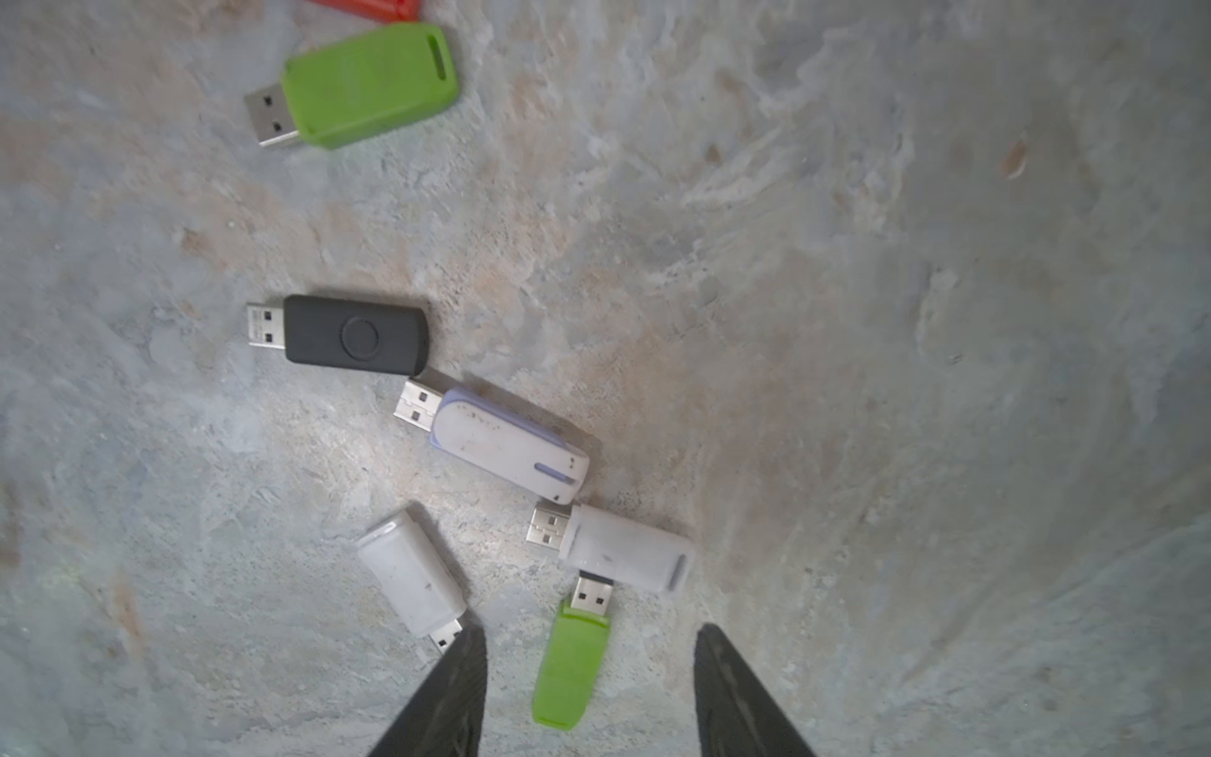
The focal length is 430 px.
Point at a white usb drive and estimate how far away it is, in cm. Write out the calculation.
Position in the image: (485, 434)
Edges: (401, 395), (583, 481)
Apparent size = √((583 - 401)² + (481 - 395)²) = 201 px
Actual size ≈ 6.1 cm
Depth = focal length × actual size / apparent size = 430 × 6.1 / 201 = 13.0 cm
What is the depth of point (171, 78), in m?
0.120
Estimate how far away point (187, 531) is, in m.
0.144
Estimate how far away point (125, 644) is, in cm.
15.1
